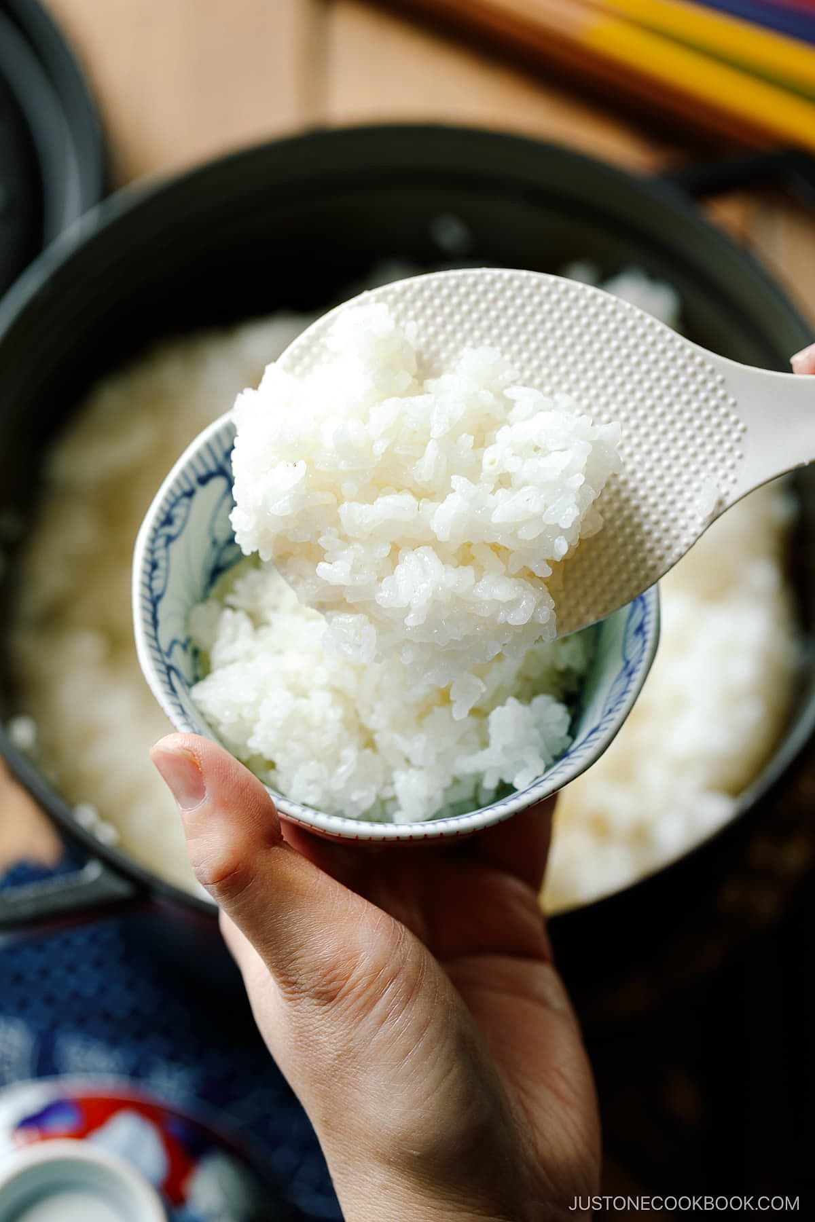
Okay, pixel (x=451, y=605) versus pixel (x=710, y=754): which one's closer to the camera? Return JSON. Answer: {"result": "pixel (x=451, y=605)"}
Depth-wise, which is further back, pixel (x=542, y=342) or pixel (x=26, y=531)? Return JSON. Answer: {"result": "pixel (x=26, y=531)"}
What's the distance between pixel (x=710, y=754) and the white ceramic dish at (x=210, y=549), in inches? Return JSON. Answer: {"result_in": 8.1}
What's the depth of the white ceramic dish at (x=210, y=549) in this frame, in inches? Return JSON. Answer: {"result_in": 14.6}
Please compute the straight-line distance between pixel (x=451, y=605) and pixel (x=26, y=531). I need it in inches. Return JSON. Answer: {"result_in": 10.0}
